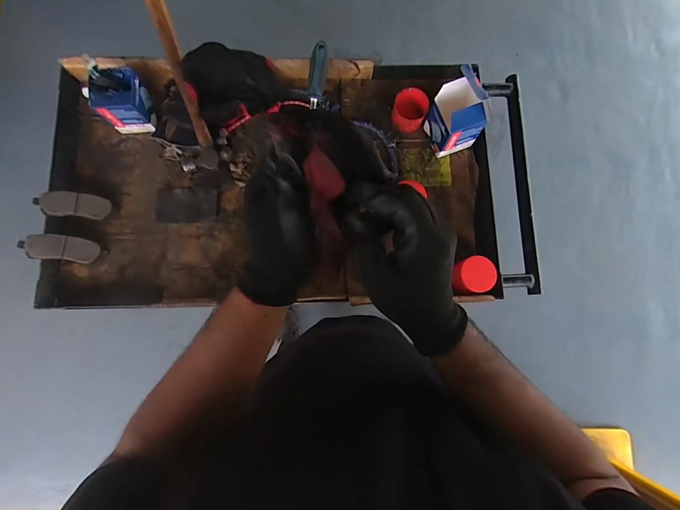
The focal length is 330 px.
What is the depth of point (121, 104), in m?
0.573
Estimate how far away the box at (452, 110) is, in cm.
58.7
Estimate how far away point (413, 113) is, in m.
0.631
